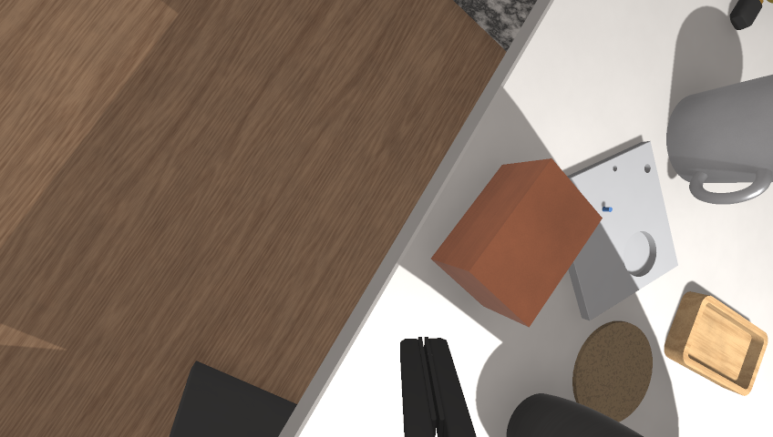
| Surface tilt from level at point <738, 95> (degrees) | 89 |
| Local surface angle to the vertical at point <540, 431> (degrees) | 8 |
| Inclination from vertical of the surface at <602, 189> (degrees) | 90 |
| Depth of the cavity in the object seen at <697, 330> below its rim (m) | 0.01 |
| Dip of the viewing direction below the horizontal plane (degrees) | 70 |
